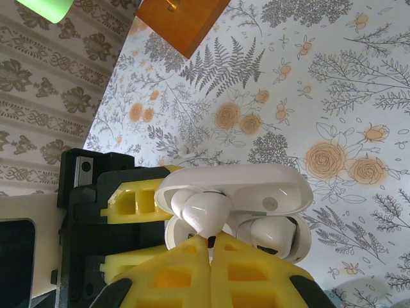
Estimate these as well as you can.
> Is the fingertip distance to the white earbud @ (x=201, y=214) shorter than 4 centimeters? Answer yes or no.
yes
